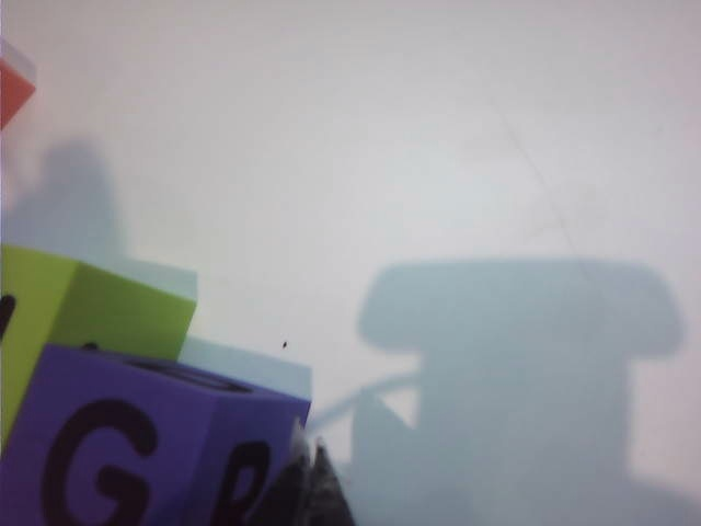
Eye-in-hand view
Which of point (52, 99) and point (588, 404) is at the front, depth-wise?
Point (588, 404)
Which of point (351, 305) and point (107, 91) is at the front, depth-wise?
Point (351, 305)
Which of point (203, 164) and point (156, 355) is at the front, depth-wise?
Point (156, 355)
